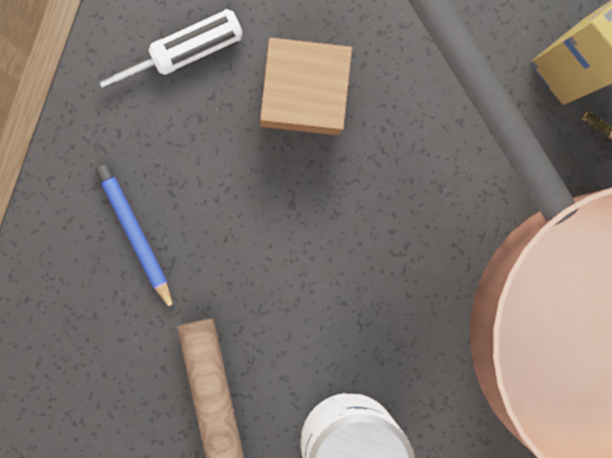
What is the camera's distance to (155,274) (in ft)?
3.127

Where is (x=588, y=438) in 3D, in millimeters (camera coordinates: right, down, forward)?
(196, 145, 969)

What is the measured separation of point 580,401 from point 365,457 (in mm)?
198

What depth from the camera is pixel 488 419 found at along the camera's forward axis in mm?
970

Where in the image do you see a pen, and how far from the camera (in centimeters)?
(133, 232), 95.3 centimeters

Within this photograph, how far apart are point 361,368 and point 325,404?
4.3 cm

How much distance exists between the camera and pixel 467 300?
97.1cm

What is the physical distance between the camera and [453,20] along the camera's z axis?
32.75 inches

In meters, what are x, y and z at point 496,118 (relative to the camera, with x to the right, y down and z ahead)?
(0.115, -0.066, 0.845)

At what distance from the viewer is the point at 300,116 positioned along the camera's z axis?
2.998ft

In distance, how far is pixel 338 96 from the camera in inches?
36.01

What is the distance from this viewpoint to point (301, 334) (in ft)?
3.170

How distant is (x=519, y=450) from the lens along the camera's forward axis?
0.971m

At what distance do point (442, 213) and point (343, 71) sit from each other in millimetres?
129
